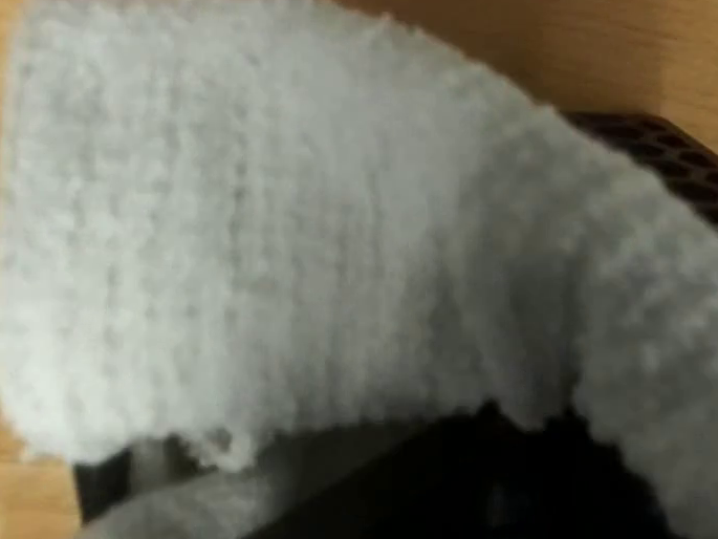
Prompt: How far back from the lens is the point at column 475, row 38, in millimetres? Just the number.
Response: 223

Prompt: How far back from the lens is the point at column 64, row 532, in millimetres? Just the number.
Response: 302

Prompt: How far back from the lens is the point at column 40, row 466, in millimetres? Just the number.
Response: 289

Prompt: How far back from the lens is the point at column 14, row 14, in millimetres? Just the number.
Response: 226

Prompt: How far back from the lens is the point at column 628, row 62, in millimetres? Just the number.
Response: 224

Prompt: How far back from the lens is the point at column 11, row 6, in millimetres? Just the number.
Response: 225

